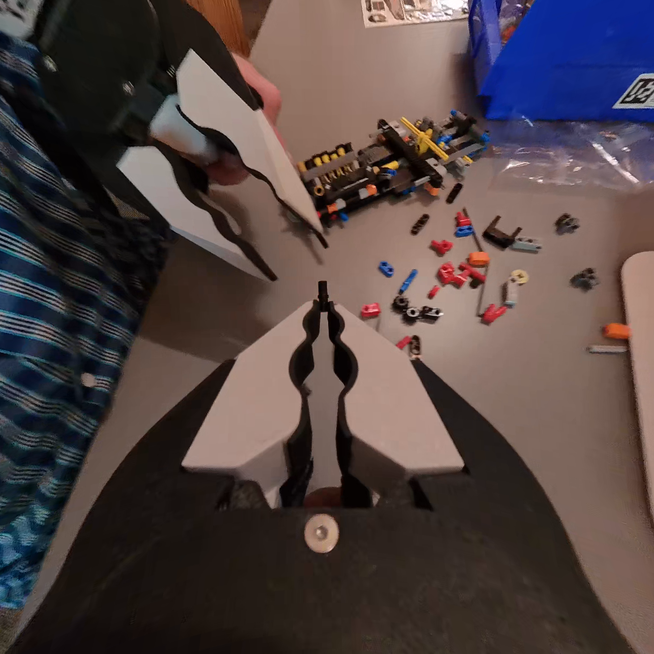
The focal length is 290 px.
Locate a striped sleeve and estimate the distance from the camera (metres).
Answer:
(34, 285), 0.175 metres

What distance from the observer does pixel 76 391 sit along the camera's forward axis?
0.199 m

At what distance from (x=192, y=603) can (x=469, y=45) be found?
544 millimetres

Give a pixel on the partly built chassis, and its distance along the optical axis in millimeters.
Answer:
[391, 165], 287 millimeters

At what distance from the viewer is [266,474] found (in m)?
0.066

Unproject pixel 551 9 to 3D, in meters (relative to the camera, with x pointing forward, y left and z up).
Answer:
(0.228, -0.171, 0.242)

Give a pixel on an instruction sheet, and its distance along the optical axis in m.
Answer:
(410, 3), 0.411 m

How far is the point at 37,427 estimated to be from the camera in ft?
0.601

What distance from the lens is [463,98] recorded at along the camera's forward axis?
1.093 ft

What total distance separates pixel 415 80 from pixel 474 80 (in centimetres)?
6.7

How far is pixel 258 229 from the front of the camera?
0.914 ft

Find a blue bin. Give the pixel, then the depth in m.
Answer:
(578, 52), 0.253 m

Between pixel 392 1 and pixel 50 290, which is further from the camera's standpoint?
pixel 392 1

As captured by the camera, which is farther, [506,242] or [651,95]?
[651,95]

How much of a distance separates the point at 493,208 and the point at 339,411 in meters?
0.283

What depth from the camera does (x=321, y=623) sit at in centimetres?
4.0

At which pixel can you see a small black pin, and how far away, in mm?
(322,292), 150 mm

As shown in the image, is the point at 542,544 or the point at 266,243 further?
the point at 266,243

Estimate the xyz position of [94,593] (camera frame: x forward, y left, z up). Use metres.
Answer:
(0.042, 0.034, -0.039)

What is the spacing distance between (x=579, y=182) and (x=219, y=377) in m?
0.354

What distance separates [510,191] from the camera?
0.925ft

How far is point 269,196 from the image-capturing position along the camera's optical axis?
294 mm
